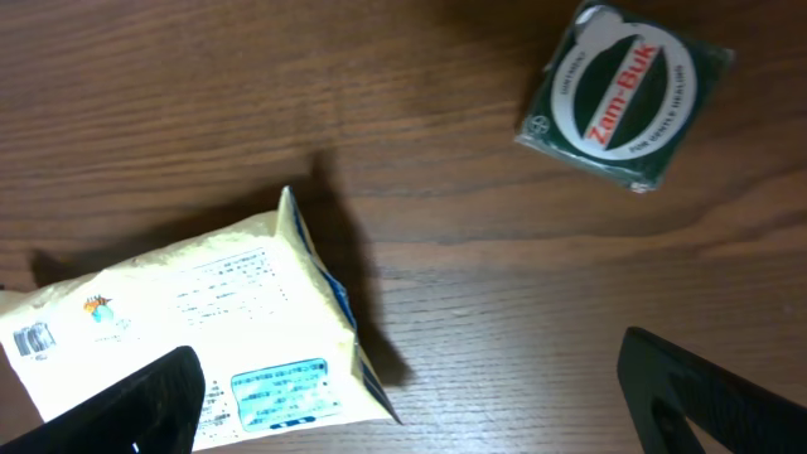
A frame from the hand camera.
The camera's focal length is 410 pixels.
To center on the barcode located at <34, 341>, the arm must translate left.
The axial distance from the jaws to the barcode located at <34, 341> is 10.1 centimeters.
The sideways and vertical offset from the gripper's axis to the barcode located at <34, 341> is 19.9 centimeters to the left and 7.8 centimeters down.
